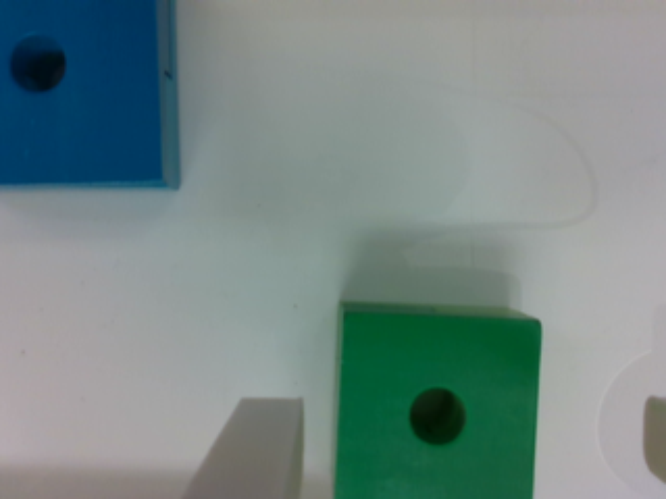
<question>Of the spot at pixel (602, 279) and the spot at pixel (21, 19), which has the smaller depth? Answer in a sentence.</question>
<answer>Checking the spot at pixel (602, 279) against the spot at pixel (21, 19), the one with less depth is the spot at pixel (21, 19).</answer>
<question>Say the depth of the spot at pixel (7, 252). Answer in a sentence.</question>
<answer>The scene depth at the spot at pixel (7, 252) is 0.214 meters.</answer>
<question>Which is closest to the camera between the spot at pixel (506, 258) and the spot at pixel (502, 454)? Answer in a sentence.</question>
<answer>Measured from the camera, the closer of the spot at pixel (506, 258) and the spot at pixel (502, 454) is the spot at pixel (502, 454).</answer>
<question>Can you tell if the spot at pixel (477, 271) is more than 0.089 meters away from the camera? Answer yes or no.</question>
<answer>Yes.</answer>
